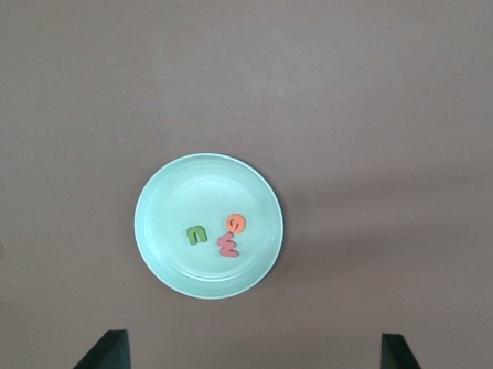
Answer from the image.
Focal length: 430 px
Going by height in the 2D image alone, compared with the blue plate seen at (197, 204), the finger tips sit lower.
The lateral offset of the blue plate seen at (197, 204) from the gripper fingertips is 0.107 meters left.
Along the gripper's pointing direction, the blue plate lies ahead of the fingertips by 0.423 meters.
